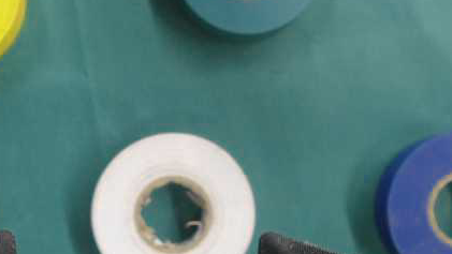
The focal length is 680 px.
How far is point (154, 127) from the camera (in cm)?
34.0
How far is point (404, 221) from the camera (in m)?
0.326
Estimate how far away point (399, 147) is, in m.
0.342
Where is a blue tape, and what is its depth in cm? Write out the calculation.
Location: (244, 16)
Opposite edges: (186, 1), (309, 1)
Size in pixels = 309 - 186 = 123 px
Actual size ≈ 5.9 cm
Depth = focal length × actual size / size in pixels = 680 × 5.9 / 123 = 32.6 cm
